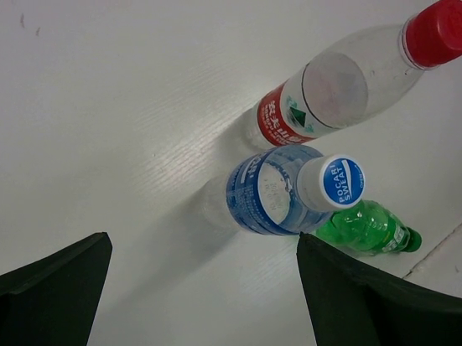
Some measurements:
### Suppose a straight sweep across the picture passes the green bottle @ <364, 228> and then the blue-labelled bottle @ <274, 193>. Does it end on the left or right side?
left

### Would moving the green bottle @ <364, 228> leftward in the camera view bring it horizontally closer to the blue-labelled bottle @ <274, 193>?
yes

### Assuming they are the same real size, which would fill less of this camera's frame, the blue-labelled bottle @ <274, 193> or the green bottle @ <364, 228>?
the green bottle

